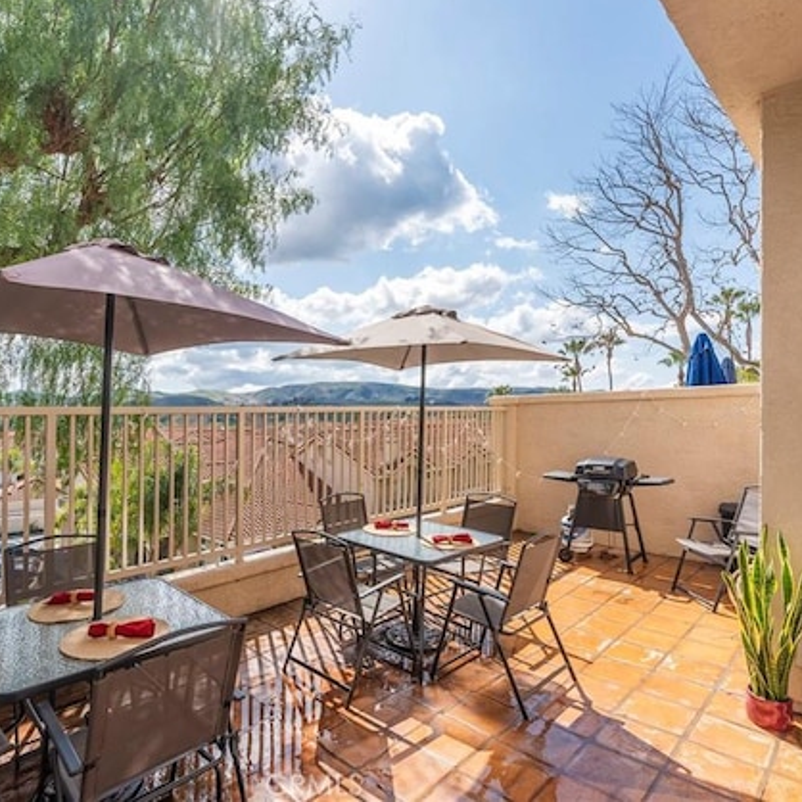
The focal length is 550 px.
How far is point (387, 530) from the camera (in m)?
4.00
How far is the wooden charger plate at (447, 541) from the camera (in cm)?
356.8
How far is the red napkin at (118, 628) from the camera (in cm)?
210.0
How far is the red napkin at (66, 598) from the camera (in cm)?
249.0
